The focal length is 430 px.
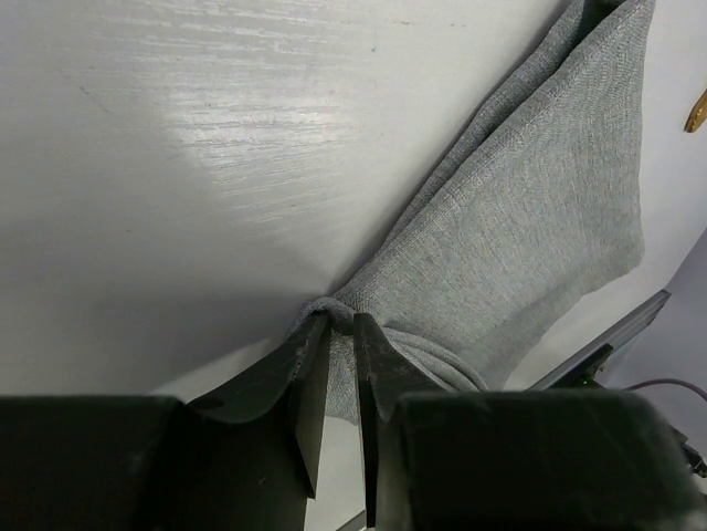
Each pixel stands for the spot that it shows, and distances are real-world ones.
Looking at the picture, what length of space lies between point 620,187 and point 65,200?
0.874 ft

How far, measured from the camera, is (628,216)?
0.912 ft

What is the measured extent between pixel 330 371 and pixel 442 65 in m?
0.12

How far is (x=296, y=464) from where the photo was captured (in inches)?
3.10

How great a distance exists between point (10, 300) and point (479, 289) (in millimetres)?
189

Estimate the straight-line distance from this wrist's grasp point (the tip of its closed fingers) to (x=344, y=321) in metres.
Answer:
0.01

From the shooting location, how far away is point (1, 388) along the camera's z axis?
0.309 feet

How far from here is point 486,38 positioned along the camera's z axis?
12.9 cm

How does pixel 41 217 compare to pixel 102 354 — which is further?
pixel 102 354

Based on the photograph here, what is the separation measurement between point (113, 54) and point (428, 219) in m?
0.11

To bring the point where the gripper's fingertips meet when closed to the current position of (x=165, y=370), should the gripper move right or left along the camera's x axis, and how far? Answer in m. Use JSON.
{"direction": "left", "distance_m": 0.048}

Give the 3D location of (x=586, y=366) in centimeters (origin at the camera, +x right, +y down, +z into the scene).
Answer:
(29.6, 12.2, 55.4)

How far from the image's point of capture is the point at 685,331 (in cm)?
69.8

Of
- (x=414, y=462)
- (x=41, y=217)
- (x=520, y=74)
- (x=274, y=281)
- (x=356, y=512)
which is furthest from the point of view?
(x=356, y=512)

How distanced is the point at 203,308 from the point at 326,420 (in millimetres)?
102

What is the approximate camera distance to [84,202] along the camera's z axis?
85 mm

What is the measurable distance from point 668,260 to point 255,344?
60.9 cm

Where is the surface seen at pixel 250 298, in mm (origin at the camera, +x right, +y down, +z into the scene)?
(-31, 8, 127)

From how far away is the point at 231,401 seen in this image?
0.242 feet

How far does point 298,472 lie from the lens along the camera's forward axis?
0.263 ft

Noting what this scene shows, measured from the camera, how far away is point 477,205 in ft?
0.57

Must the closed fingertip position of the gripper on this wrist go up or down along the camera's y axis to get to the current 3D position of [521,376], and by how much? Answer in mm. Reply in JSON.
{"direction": "down", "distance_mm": 86}

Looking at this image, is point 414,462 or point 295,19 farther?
point 295,19

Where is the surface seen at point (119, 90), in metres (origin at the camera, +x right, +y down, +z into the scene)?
(-0.043, -0.033, 0.078)

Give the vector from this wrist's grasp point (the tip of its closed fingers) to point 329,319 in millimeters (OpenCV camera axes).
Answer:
(-4, 1, 5)

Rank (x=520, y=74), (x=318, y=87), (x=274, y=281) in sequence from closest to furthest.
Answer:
(x=318, y=87) → (x=274, y=281) → (x=520, y=74)

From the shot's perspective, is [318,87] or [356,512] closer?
[318,87]
